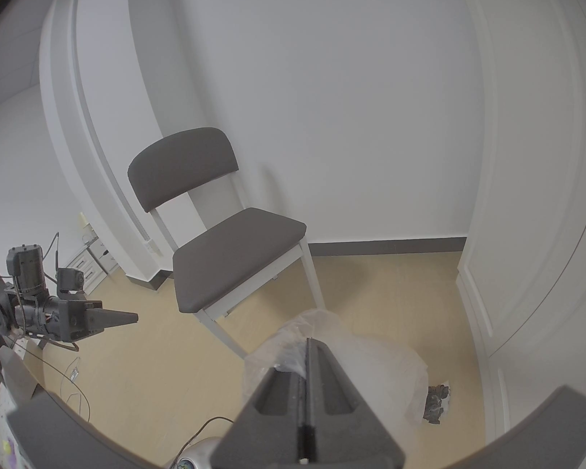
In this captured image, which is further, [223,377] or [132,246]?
[132,246]

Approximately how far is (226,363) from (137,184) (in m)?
0.750

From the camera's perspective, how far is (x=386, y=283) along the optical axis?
2.541 ft

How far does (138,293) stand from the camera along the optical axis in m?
1.258

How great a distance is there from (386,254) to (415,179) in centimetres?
41.8

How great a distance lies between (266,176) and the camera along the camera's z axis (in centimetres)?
88.5

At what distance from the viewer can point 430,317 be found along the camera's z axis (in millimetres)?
569

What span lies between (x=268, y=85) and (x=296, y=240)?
64.4 cm

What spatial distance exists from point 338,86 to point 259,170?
50.3cm

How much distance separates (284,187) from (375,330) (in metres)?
0.738

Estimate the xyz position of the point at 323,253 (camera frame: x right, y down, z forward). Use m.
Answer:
(0.170, 0.109, 1.048)

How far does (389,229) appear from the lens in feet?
2.771

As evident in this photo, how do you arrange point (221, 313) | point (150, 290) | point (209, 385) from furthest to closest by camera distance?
point (150, 290) → point (209, 385) → point (221, 313)

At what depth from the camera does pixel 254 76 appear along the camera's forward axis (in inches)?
24.74

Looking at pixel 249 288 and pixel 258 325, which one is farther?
pixel 258 325

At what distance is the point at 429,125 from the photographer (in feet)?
1.786

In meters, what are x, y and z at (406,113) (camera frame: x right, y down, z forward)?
(0.414, -0.454, 0.555)

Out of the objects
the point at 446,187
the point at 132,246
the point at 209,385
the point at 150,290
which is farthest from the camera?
the point at 150,290

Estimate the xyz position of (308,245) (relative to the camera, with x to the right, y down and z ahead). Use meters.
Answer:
(0.089, 0.063, 1.043)

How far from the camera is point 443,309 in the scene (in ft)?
1.874

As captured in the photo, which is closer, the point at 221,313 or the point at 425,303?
the point at 221,313

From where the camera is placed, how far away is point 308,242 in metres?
1.038

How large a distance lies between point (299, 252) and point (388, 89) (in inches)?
26.12
